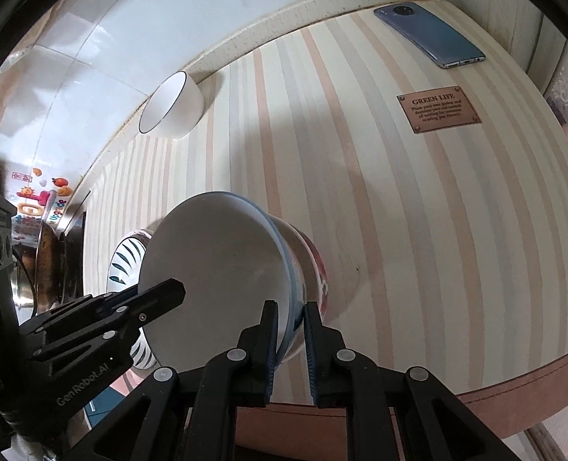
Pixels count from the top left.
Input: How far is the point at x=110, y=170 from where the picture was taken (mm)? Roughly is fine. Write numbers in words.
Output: four hundred seventy-two millimetres
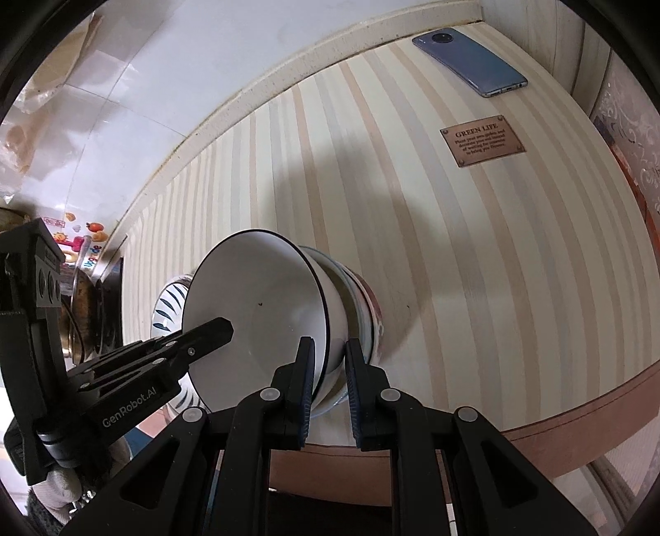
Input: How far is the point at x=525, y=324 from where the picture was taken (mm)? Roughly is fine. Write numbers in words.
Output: one hundred forty-five millimetres
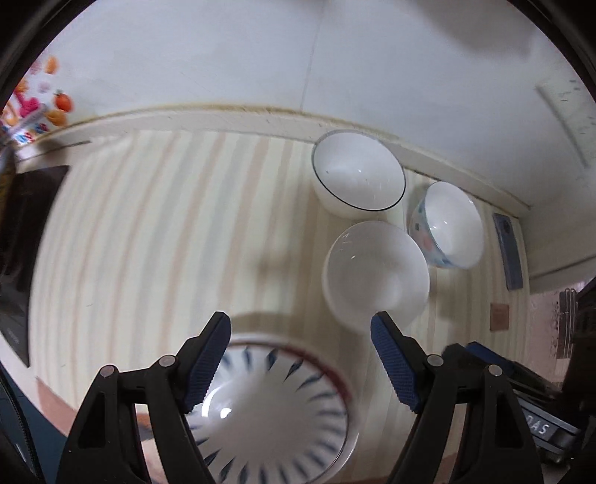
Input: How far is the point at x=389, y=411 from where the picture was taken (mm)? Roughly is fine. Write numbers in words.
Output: two hundred sixteen millimetres
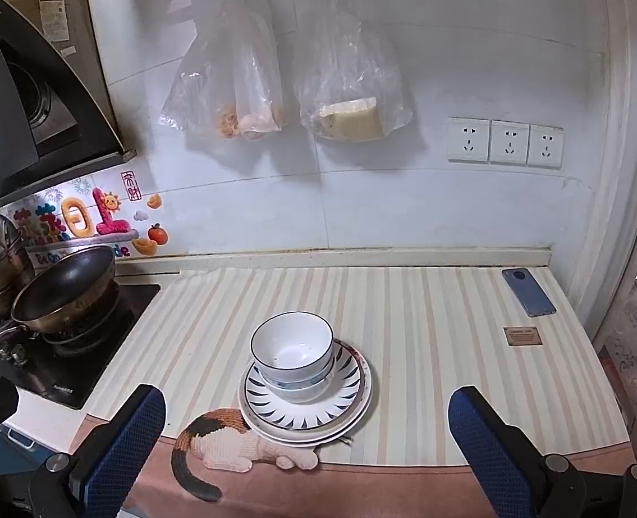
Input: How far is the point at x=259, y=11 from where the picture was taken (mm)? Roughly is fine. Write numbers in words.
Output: four hundred seventy-seven millimetres
